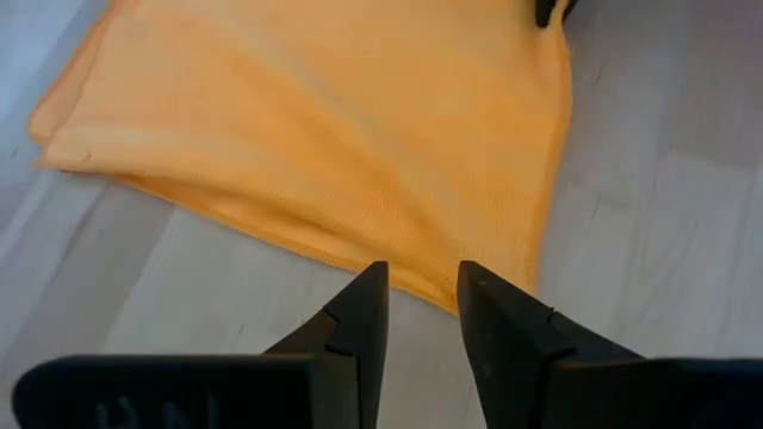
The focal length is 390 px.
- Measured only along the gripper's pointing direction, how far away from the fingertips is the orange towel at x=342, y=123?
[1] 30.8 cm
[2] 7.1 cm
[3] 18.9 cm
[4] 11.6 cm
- [4] 11.6 cm
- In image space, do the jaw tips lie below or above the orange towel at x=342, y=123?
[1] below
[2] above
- [1] below
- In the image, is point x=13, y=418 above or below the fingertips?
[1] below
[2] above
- [1] below
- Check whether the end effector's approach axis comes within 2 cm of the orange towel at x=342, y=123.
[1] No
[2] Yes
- [1] No
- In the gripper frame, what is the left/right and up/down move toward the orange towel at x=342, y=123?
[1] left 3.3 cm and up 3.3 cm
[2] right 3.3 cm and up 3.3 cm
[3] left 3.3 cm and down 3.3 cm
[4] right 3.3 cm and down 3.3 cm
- [1] left 3.3 cm and up 3.3 cm
